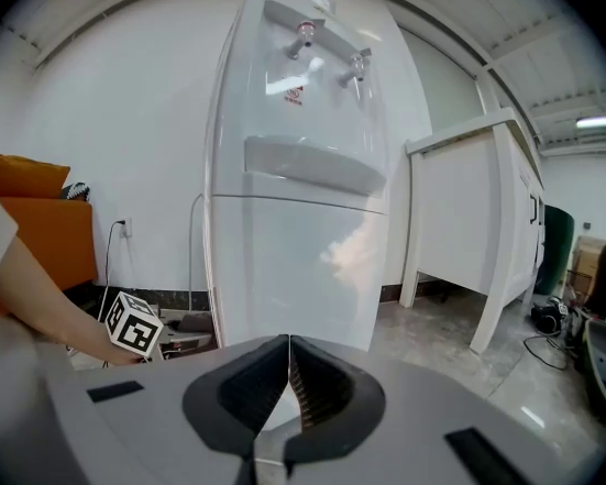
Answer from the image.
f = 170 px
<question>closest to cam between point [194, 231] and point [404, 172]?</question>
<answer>point [194, 231]</answer>
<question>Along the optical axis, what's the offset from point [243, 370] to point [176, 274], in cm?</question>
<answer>55 cm</answer>
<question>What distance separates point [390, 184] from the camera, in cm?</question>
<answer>72 cm</answer>
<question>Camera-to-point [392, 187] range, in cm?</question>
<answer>72 cm</answer>
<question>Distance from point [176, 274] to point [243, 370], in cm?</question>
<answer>77 cm</answer>
